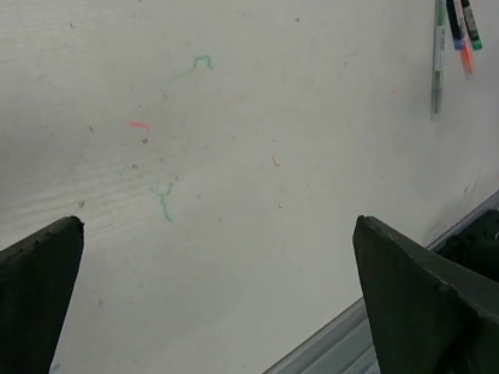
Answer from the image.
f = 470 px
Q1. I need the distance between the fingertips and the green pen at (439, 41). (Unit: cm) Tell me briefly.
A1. That's about 43.7 cm.

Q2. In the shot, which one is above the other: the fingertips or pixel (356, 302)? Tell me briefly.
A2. In the shot, the fingertips are above pixel (356, 302).

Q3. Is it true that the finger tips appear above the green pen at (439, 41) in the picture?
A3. No.

